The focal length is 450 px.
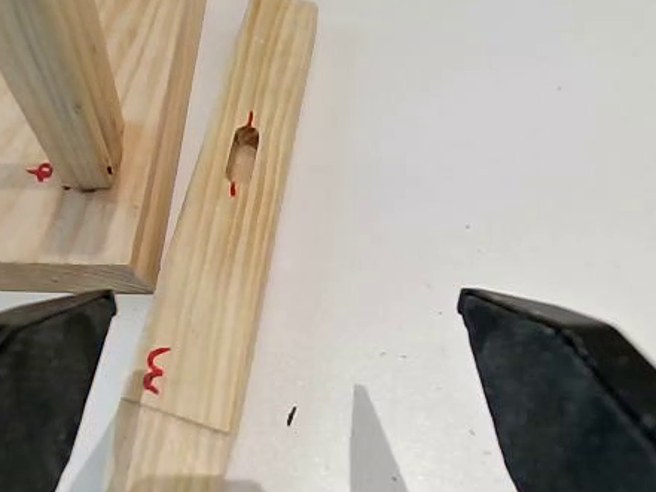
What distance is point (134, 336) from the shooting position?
0.158m

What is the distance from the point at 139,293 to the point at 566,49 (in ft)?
0.800

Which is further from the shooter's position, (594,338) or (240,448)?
(240,448)

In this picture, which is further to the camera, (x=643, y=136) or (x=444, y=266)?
(x=643, y=136)

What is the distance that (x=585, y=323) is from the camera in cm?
7.4

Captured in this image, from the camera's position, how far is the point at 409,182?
0.665ft

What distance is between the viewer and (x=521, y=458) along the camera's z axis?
0.255 feet

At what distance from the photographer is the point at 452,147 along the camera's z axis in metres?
0.214

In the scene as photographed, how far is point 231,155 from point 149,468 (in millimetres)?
121

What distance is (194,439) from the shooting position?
13.2 cm

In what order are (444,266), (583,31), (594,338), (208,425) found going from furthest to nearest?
(583,31) → (444,266) → (208,425) → (594,338)

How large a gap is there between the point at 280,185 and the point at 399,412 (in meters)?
0.096

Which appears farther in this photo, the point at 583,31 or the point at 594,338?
the point at 583,31

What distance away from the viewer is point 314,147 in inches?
8.26

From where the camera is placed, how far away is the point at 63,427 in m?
0.074

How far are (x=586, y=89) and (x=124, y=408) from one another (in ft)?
0.821

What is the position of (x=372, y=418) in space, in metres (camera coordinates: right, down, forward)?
(0.015, 0.058, 0.149)

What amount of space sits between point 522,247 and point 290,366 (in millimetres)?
105

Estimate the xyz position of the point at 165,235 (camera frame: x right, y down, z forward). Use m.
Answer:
(-0.067, -0.004, 0.182)

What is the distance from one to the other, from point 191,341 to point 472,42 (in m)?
0.213

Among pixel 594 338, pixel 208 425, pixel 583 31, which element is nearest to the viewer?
pixel 594 338

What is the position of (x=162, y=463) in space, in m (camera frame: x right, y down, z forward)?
(-0.049, 0.065, 0.127)

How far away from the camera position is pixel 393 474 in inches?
5.55
